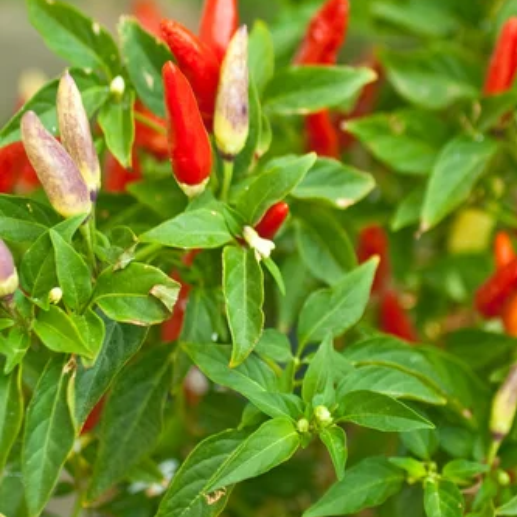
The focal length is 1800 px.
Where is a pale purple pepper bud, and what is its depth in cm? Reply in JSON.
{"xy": [78, 132], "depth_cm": 39.7}
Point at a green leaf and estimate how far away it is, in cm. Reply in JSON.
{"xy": [47, 435], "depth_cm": 38.3}
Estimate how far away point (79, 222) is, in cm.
38.4
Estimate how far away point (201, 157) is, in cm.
40.0
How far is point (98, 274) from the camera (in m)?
0.397
